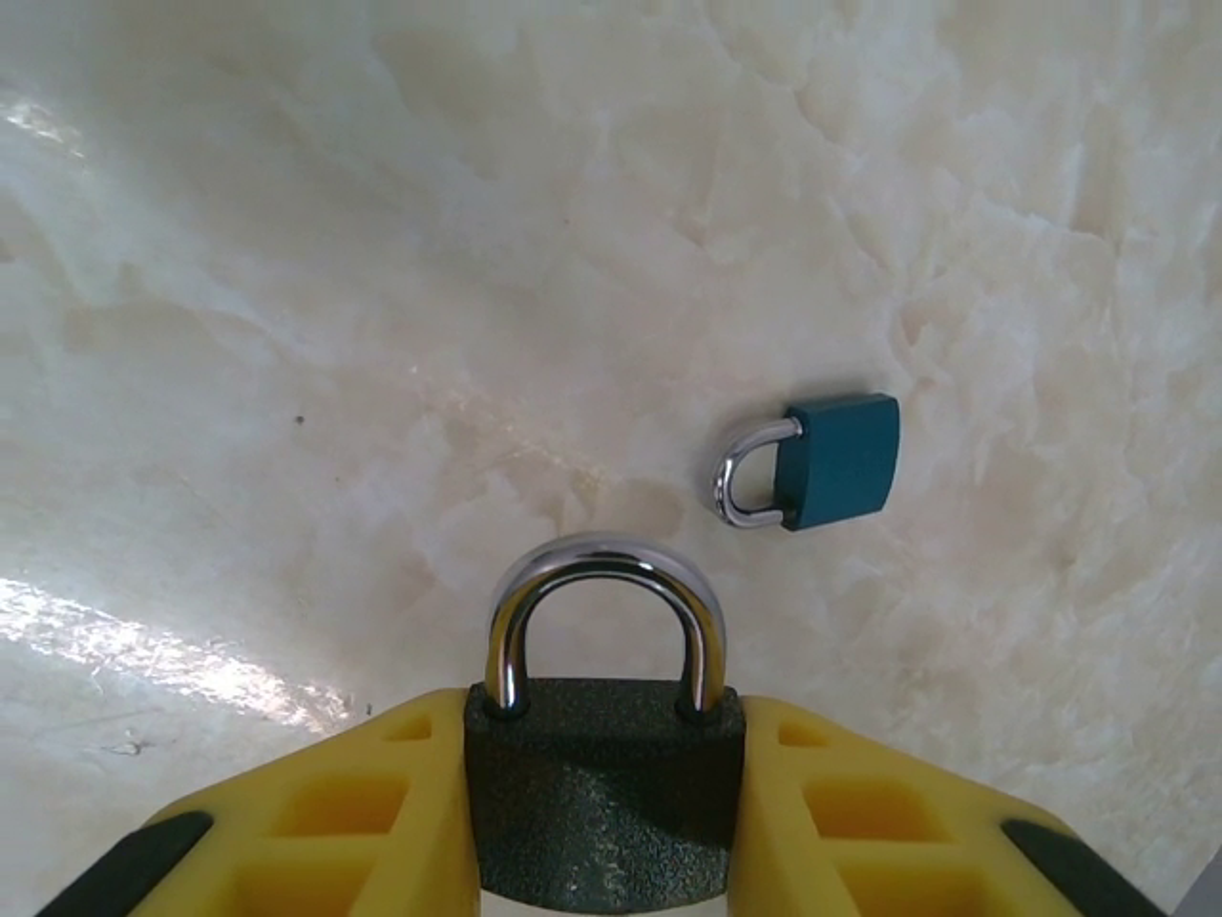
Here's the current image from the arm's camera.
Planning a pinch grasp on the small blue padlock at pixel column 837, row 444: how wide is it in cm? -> 3.6
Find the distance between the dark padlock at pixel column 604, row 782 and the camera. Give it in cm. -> 8.3
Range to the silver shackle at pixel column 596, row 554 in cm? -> 8.3
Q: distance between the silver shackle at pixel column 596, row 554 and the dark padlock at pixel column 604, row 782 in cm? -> 2.5
